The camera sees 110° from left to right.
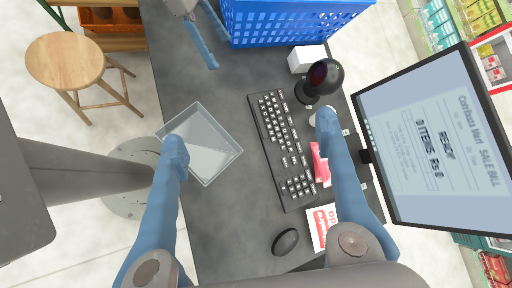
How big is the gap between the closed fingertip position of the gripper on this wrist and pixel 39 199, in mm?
337

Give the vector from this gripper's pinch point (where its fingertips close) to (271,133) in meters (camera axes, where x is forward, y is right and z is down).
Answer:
(0.451, 0.060, -0.027)

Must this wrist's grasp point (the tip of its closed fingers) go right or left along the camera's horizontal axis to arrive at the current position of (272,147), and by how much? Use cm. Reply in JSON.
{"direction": "right", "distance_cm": 6.3}

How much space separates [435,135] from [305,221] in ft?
1.488

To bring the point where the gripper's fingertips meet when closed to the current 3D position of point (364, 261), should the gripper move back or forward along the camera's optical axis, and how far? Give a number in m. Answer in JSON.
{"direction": "back", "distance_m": 0.118}

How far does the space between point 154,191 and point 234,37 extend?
626 mm

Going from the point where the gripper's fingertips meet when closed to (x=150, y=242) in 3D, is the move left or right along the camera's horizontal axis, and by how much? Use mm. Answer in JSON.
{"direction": "left", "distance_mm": 41}

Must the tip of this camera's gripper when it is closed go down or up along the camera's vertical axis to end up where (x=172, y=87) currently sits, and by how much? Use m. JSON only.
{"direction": "up", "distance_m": 0.174}

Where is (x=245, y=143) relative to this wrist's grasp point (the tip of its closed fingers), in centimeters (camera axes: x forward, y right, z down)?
(44.6, -3.0, 0.8)

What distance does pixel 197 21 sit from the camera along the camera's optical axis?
654 millimetres

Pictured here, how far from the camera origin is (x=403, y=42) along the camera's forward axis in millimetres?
2213

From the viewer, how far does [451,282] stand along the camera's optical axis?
69.66 inches

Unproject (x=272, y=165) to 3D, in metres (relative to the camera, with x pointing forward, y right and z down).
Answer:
(0.616, 0.056, 0.073)

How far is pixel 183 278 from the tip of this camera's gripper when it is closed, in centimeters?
12.2

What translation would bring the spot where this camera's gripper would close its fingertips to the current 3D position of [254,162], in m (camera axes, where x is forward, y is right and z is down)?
(0.443, 0.001, 0.072)

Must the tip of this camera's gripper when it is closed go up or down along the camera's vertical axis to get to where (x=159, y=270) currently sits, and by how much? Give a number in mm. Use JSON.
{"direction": "down", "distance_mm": 56}

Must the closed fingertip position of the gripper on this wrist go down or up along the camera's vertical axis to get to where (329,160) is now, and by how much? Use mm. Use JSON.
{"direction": "down", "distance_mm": 21}

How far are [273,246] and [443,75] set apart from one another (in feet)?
2.177

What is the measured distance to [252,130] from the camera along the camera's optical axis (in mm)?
638

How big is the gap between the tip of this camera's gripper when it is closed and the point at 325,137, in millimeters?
71
